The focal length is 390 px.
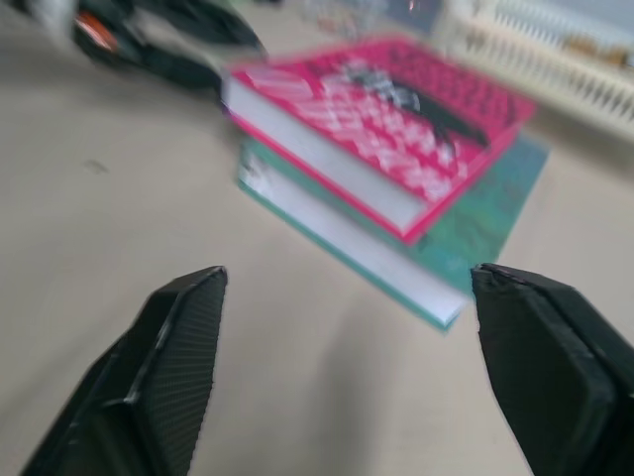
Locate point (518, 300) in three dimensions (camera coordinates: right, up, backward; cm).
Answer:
(4.0, -1.2, -7.5)

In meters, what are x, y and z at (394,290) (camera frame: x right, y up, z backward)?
(0.050, -0.032, -0.236)

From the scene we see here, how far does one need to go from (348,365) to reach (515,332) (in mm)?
131

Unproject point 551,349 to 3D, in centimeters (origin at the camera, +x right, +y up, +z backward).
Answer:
(4.0, -1.9, -6.4)

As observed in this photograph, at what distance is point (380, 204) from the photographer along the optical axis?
0.224m

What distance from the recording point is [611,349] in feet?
0.194

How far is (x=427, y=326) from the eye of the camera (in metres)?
0.229

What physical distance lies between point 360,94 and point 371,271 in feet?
0.408

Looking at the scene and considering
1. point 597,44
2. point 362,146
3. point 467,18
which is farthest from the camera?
point 597,44

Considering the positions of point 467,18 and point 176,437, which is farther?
point 467,18

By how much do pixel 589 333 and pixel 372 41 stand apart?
0.360 meters

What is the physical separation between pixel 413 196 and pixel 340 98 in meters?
0.092

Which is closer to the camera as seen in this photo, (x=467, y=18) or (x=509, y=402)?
(x=509, y=402)

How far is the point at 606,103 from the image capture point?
0.372 meters

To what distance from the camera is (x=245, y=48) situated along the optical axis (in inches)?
9.71

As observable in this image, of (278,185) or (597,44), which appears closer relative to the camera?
(278,185)

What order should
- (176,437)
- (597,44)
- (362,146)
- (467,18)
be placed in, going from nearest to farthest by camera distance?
(176,437) → (362,146) → (467,18) → (597,44)

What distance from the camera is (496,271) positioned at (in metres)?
0.089

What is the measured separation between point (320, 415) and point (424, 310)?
0.306 feet

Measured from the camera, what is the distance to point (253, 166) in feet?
0.836

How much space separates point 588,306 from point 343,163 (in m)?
0.168

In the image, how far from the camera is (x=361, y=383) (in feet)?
0.623

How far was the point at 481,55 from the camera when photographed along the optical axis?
39.7cm
